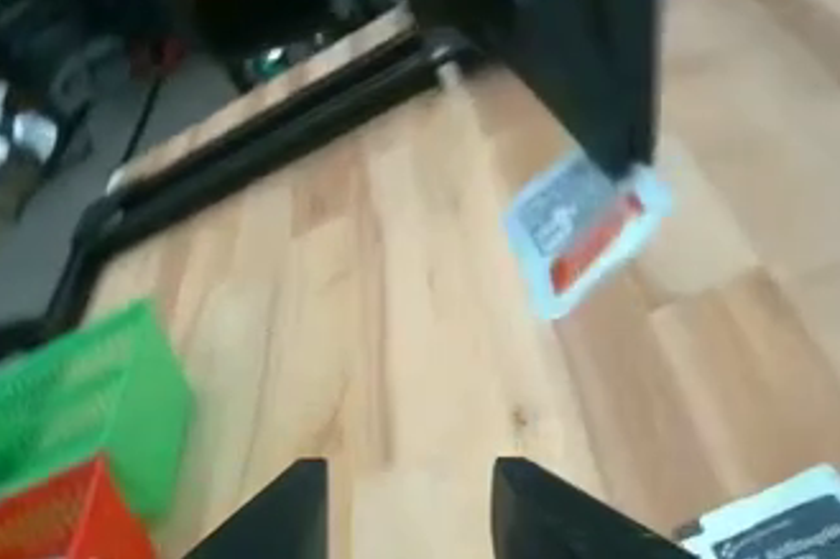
Need to align with the small white packet at (797, 539): what's my horizontal and vertical correction? No need to be exact. Answer in a sentence.
Correction is 5 inches to the right and 3 inches down.
Align with the green bin at (82, 399): left or right? Tell me briefly.
Left.
if the hand moves 8 inches straight ahead, does it still fall short of the small white packet at (797, 539)
(yes/no)
No.
